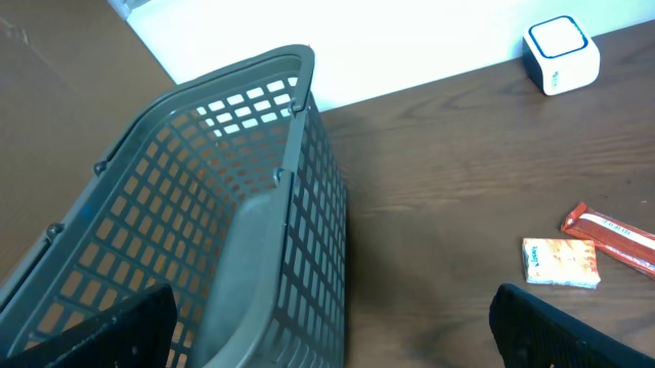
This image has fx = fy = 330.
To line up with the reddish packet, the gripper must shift right.
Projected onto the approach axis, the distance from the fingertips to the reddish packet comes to 24.2cm.
